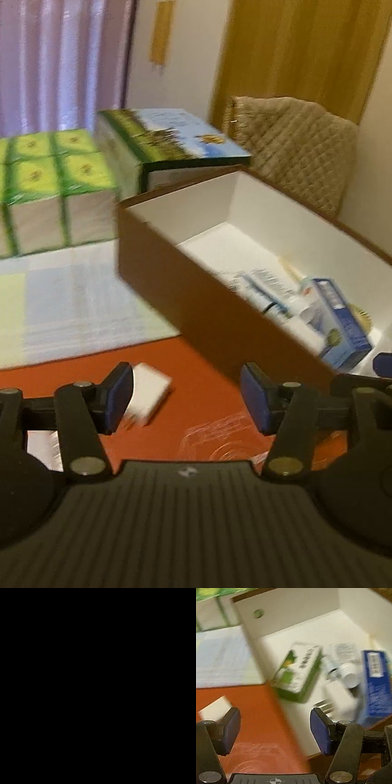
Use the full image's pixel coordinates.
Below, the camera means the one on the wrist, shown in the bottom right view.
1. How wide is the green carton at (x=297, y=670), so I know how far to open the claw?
69 mm
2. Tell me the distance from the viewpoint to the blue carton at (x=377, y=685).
273 mm
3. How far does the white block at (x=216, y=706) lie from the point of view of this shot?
355 mm
